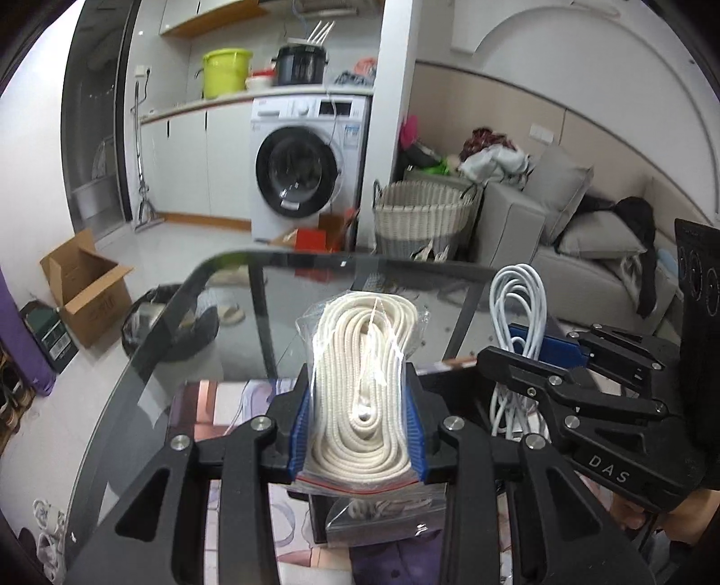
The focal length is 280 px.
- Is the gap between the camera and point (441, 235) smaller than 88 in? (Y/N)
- Y.
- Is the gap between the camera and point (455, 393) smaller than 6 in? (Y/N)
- N.
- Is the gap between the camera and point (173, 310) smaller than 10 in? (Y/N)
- N.
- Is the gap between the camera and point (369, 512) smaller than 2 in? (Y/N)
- N.
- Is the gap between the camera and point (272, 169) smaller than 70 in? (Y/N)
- Y.
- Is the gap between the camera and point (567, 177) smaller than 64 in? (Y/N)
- Y.
